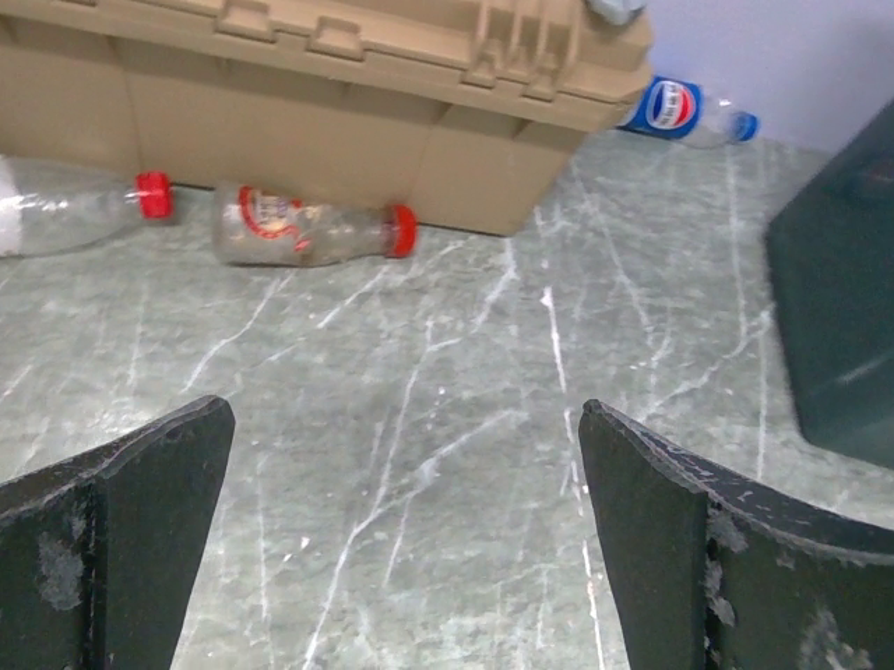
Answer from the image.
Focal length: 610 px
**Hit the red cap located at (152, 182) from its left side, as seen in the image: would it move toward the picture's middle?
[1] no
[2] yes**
2

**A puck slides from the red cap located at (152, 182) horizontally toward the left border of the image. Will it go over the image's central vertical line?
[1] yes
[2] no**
2

